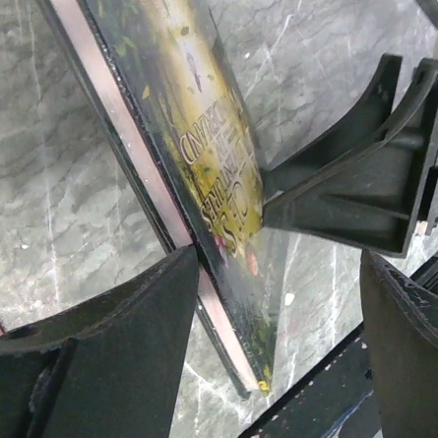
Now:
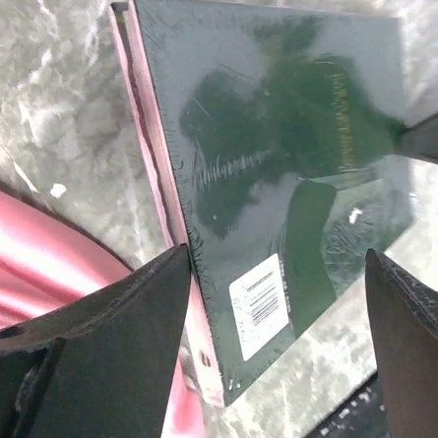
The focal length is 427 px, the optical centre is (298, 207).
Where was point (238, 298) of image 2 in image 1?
hidden
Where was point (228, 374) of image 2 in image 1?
hidden
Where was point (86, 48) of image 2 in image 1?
out of view
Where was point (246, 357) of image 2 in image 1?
hidden
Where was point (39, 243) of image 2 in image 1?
out of view
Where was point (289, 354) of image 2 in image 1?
hidden
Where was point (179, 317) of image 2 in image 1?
on the gripper
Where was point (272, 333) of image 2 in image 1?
hidden
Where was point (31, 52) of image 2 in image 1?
out of view
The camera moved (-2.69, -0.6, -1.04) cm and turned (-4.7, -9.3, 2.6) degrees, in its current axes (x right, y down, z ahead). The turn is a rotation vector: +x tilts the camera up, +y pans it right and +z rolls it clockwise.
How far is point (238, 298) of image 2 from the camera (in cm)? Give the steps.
Same point in image 1: hidden, so can't triangulate
Depth ≈ 16.6 cm
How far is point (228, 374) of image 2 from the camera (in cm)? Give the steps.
Same point in image 1: hidden, so can't triangulate
Depth ≈ 16.3 cm
